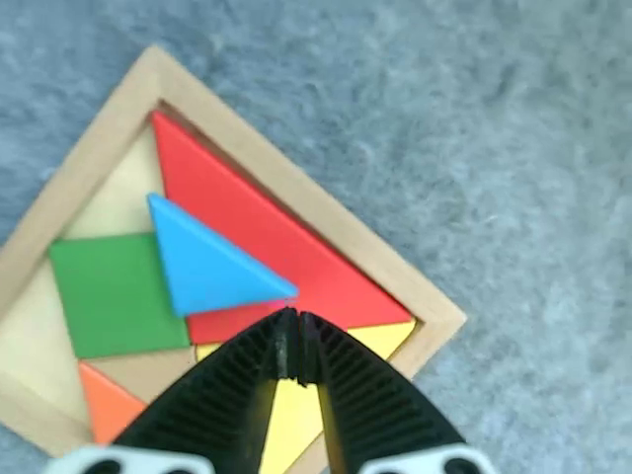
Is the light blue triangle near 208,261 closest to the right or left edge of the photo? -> left
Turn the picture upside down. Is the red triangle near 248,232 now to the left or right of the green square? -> left
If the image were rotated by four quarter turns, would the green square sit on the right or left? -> left
